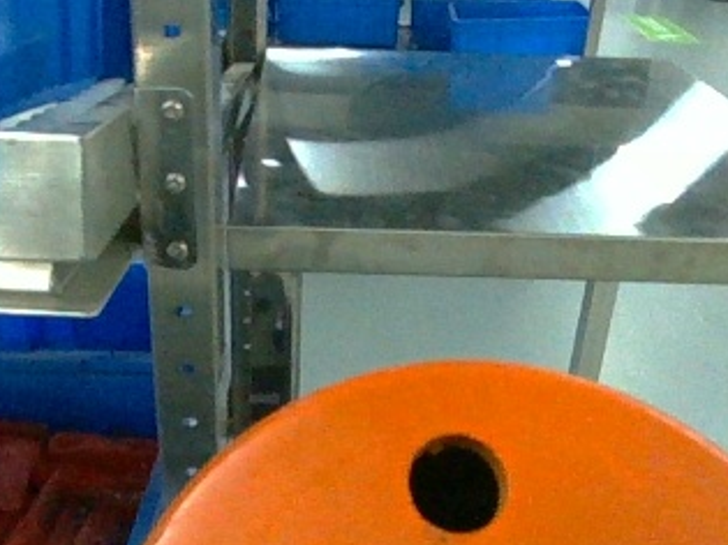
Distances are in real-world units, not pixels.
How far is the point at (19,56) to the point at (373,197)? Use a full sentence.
A string stretched from the point at (19,56) to the point at (373,197) would measure 30.5 cm.
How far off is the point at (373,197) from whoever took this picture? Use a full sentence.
The estimated depth of the point at (373,197) from the camera is 79.6 cm.
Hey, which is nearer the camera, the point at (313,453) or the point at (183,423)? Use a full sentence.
When the point at (313,453) and the point at (183,423) are compared by distance to the camera, the closer is the point at (313,453).
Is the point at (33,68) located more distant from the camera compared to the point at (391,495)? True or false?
True
